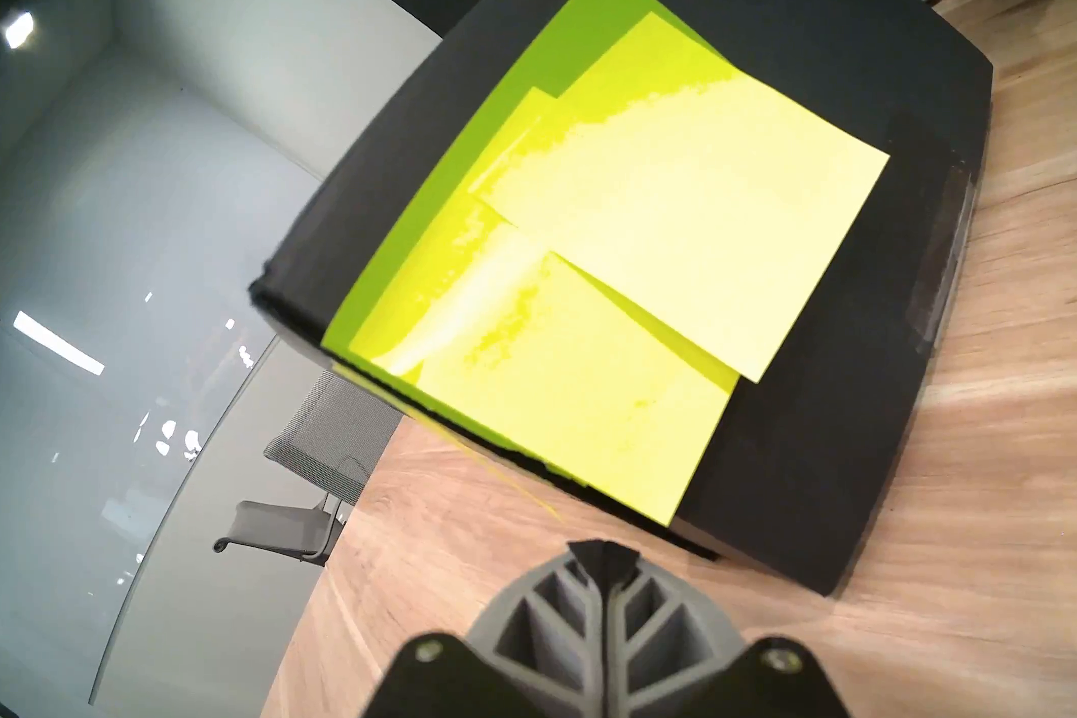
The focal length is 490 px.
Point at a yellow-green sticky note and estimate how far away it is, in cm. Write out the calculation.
Location: (674, 178)
Edge pixels: (553, 106), (824, 270)
Apparent size = √((824 - 553)² + (270 - 106)²) = 317 px
Actual size ≈ 7.6 cm
Distance from the camera = focal length × actual size / apparent size = 490 × 7.6 / 317 = 11.7 cm
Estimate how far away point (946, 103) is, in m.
0.145
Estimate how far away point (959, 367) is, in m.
0.135
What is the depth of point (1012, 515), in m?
0.105
